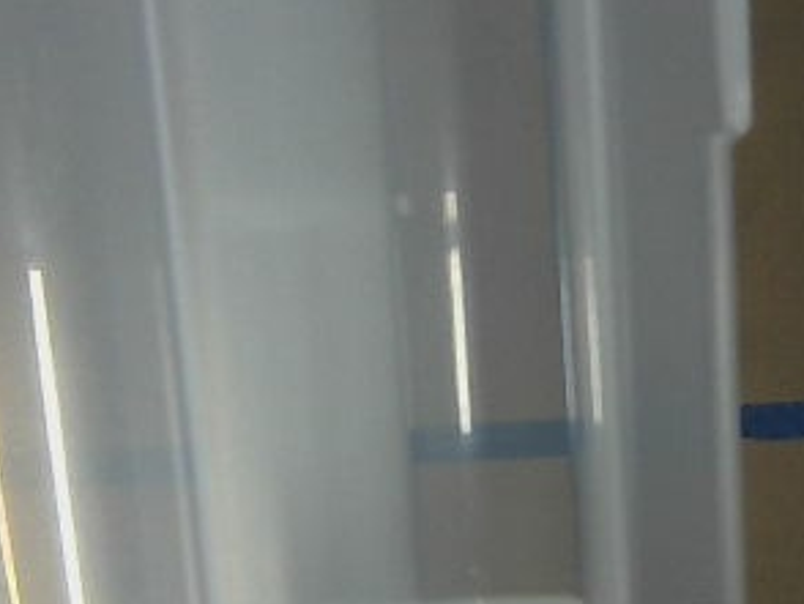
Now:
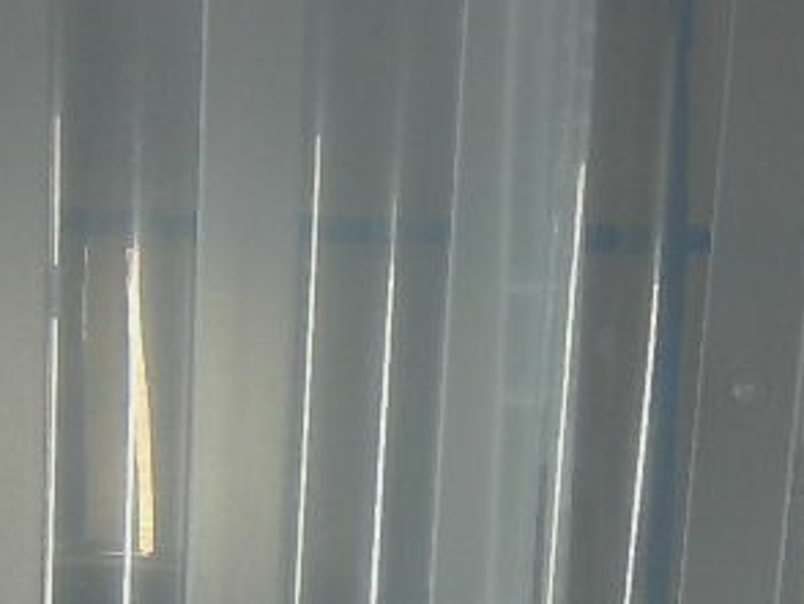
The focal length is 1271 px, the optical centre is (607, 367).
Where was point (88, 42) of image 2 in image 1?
out of view
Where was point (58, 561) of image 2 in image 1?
out of view
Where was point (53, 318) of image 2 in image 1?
out of view
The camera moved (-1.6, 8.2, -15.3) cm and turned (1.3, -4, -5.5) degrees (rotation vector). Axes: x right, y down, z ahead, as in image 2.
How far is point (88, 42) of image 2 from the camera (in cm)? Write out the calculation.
Match in image 1: out of view, so can't triangulate
Estimated depth ≈ 46.4 cm
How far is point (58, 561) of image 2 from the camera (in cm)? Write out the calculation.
Match in image 1: out of view, so can't triangulate
Estimated depth ≈ 49.5 cm
